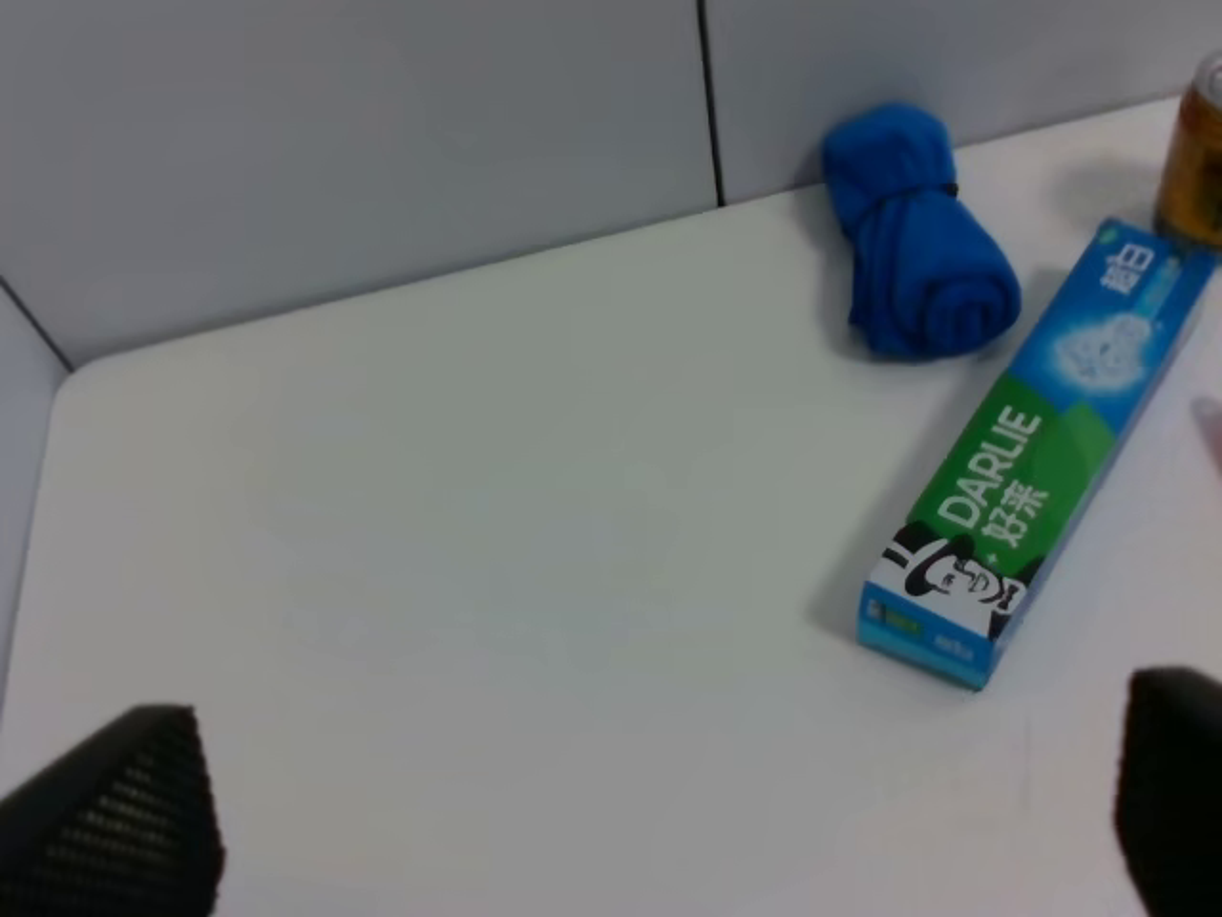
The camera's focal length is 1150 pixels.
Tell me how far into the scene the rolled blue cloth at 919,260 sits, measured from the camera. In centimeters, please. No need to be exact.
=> 55cm
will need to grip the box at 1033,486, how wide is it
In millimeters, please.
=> 58mm
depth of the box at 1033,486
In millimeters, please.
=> 479mm
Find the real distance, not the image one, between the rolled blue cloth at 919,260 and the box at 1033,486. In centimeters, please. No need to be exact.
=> 13cm
